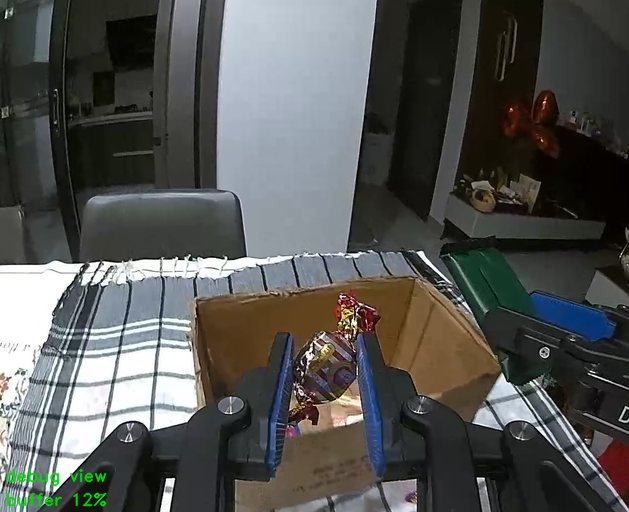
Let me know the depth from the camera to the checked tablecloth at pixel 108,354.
0.389 metres.

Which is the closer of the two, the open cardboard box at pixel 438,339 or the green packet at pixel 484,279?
The green packet.

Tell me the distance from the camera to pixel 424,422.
0.071 metres.

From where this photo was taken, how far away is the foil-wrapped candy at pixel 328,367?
0.119 metres.

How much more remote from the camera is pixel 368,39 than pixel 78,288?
0.635 metres.

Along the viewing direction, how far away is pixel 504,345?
0.133 metres.

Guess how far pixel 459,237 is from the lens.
2.383 metres.

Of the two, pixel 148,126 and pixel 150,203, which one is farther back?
Pixel 148,126.

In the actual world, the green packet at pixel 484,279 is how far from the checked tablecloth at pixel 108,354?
0.454 metres.

